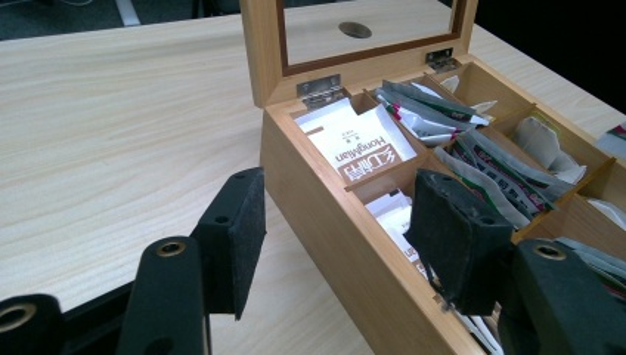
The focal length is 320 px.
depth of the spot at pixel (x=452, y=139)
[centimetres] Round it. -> about 22 cm
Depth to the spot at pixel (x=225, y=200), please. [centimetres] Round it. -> about 8 cm
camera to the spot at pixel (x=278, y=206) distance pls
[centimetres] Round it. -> about 25 cm
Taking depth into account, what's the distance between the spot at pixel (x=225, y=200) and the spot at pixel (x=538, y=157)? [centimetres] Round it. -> about 27 cm
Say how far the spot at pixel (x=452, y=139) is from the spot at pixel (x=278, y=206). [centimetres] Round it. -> about 13 cm
